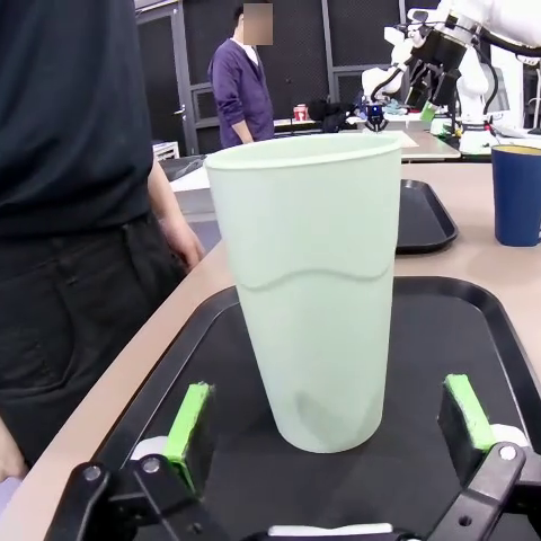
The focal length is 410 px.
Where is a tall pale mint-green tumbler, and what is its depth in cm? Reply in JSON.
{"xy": [308, 205], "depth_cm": 14.6}
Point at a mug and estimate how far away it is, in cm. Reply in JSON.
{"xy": [523, 169], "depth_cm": 41.9}
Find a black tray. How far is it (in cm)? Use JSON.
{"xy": [450, 327], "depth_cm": 31.9}
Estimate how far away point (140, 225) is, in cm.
42.1
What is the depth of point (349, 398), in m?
0.198
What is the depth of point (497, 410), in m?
0.230
